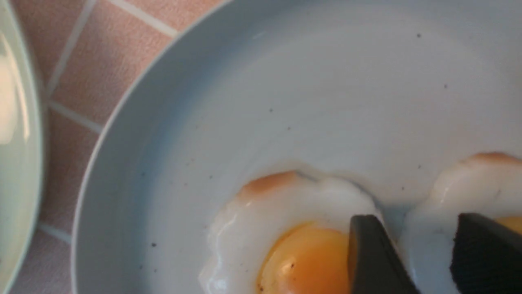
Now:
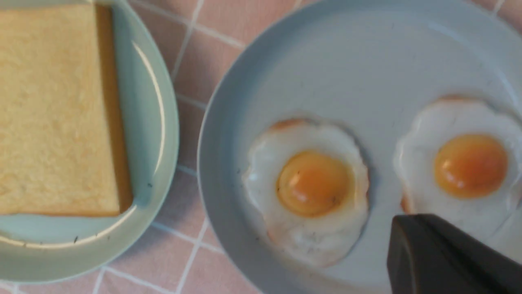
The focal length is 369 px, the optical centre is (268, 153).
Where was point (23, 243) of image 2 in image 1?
out of view
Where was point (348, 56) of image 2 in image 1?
[348, 73]
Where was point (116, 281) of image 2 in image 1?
out of view
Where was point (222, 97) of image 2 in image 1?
[134, 116]
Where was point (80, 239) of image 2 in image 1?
out of view
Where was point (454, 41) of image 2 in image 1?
[510, 70]
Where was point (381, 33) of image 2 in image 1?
[402, 45]
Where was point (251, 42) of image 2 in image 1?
[192, 29]
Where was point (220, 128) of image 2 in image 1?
[126, 167]
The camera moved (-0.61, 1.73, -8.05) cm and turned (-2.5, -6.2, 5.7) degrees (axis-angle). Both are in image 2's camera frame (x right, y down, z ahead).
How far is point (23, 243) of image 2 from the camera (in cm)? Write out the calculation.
Same point in image 1: out of view, so can't triangulate
Depth by eye: about 22.8 cm
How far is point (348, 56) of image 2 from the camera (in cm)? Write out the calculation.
Same point in image 1: (348, 73)
Lens distortion: small
Corrected for the turn = (348, 73) rotated by (2.5, 6.2, -5.7) degrees = (382, 43)
Parallax in x = 382 - 348 = 34 px
Pixels from centre = 382 - 268 = 114 px
Depth = (focal length * move right - pixels from centre * move ahead) / parallax = (369 * (-0.61) - 114 * (-8.05)) / 34 = (-225.09 - (-917.7)) / 34 = 692.61 / 34 = 20.4 cm
